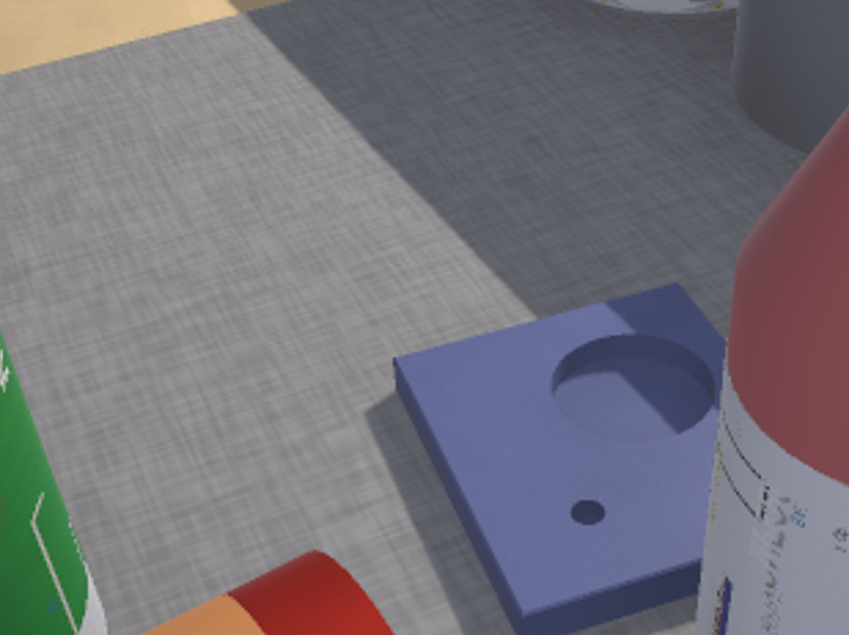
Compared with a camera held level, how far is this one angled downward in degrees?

38°

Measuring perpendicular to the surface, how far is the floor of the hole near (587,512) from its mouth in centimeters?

0.4 cm

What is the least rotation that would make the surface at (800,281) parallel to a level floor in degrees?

64°

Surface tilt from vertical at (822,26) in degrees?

0°

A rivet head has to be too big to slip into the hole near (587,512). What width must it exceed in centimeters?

0.6 cm

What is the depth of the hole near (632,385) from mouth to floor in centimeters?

0.6 cm

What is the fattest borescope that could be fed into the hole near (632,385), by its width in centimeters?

3.3 cm

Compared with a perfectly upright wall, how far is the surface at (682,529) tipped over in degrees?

90°

